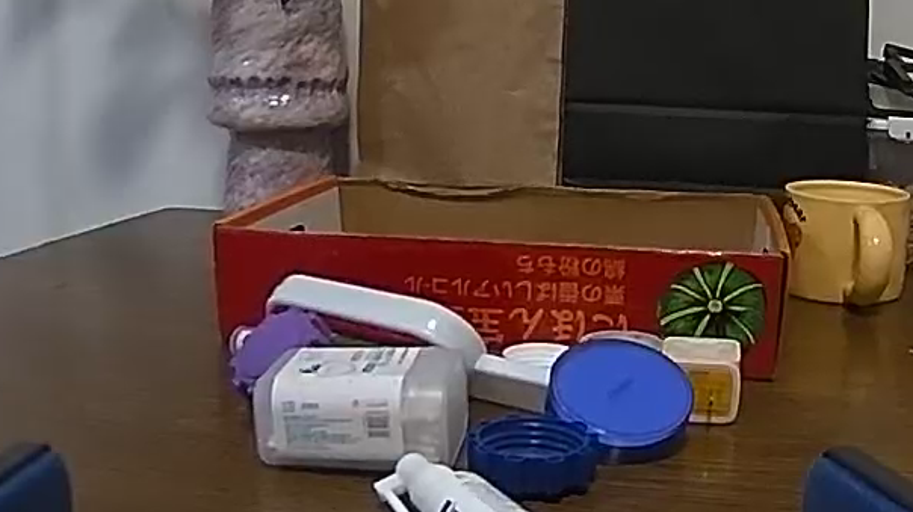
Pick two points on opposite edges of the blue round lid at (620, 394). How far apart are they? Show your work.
True size: about 6.7 cm
Opposite edges: (563, 353), (680, 438)
Size in the image = sqrt((680 - 563)^2 + (438 - 353)^2) = 145 px
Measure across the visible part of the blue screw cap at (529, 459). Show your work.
True size: about 5.9 cm
Opposite edges: (466, 459), (605, 459)
Size in the image = 605 - 466 = 139 px
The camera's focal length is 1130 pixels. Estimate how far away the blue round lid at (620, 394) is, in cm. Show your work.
Distance from the camera = focal length * true size / size in the image = 1130 * 6.7 / 145 = 52.2 cm
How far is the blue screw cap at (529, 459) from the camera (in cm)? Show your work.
Distance from the camera = focal length * true size / size in the image = 1130 * 5.9 / 139 = 48.0 cm
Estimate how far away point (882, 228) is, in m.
0.723
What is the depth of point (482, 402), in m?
0.571
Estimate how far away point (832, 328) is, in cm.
70.5
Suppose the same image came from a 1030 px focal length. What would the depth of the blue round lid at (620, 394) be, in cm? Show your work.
Distance from the camera = focal length * true size / size in the image = 1030 * 6.7 / 145 = 47.6 cm
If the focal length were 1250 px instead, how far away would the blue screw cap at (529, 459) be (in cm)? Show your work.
Distance from the camera = focal length * true size / size in the image = 1250 * 5.9 / 139 = 53.1 cm
